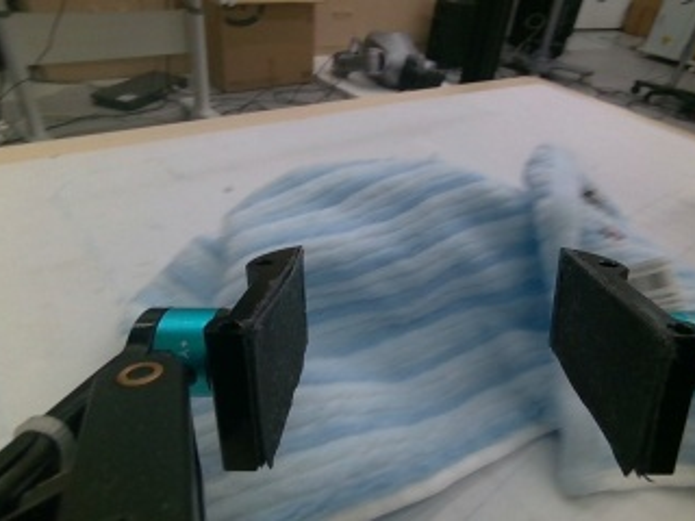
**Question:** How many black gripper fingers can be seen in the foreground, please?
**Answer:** Two fingers

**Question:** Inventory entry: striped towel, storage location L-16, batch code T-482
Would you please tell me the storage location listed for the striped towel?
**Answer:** The storage location listed for the striped towel is L-16.

**Question:** which of the striped cloth at pixel (446,359) and point (504,29) does the camera see from farther away
Tell me briefly.
**Answer:** Point (504,29) is the more distant one.

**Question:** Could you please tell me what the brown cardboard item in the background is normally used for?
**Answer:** Storing or shipping things

**Question:** What's the camera depth reading for point (172,37)? Tell me briefly.
**Answer:** 1773 mm from the camera.

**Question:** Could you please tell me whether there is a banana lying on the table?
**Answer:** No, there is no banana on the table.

